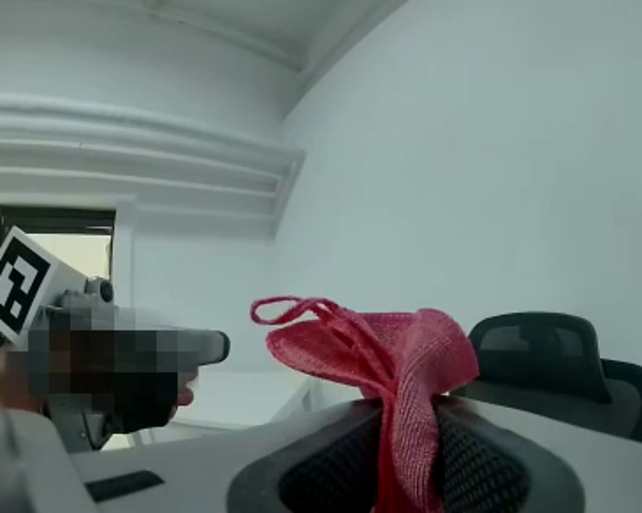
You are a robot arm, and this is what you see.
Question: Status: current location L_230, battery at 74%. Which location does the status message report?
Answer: The status message reports location L_230.

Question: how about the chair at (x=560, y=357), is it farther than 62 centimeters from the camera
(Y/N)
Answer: N

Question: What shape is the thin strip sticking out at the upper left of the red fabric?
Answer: It forms a narrow loop.

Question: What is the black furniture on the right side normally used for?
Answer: It is a chair, which is normally used for sitting on.

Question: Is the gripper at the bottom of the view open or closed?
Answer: It looks closed on the red cloth, which is pinched between its two dark fingers.

